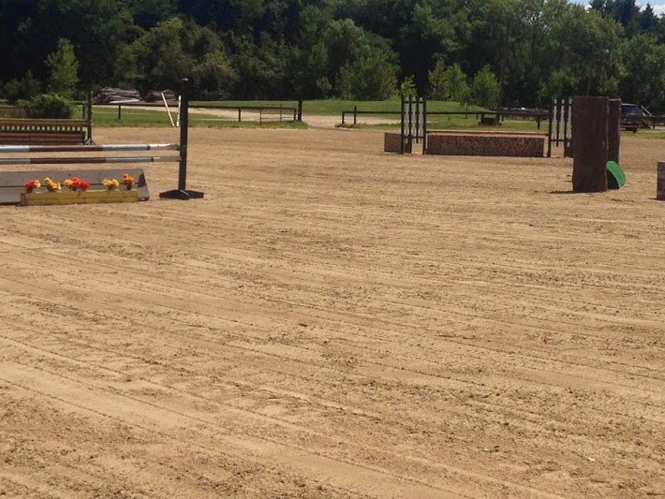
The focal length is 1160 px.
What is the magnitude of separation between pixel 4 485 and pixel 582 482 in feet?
7.87

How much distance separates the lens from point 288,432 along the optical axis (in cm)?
562

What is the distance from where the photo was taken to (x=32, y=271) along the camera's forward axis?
33.9ft

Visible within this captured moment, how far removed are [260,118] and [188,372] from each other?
5406cm

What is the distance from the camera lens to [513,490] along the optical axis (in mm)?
4856

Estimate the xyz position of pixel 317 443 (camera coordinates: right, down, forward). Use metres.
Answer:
(-0.07, 0.89, 5.45)

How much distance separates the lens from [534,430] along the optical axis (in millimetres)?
5697

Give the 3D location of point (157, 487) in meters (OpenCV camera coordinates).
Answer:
(-0.72, 0.98, 4.84)

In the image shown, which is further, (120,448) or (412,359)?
(412,359)

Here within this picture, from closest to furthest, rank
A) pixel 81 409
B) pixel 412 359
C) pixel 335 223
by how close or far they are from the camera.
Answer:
pixel 81 409, pixel 412 359, pixel 335 223

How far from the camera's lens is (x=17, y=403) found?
20.0ft

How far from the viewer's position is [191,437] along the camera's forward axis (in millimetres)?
5512

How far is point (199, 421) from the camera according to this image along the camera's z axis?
577 centimetres

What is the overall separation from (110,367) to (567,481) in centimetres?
299

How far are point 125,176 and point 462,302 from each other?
29.4 ft

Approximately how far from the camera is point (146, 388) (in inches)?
251

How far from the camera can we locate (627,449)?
213 inches

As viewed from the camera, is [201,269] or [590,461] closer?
[590,461]

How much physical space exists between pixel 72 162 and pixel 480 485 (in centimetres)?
1141

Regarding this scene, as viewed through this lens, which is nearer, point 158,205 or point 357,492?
point 357,492

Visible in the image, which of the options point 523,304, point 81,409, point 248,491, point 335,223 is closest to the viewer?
point 248,491

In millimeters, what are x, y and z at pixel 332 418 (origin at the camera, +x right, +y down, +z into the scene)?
(0, 838, 5842)

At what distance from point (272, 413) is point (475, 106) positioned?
66695 millimetres
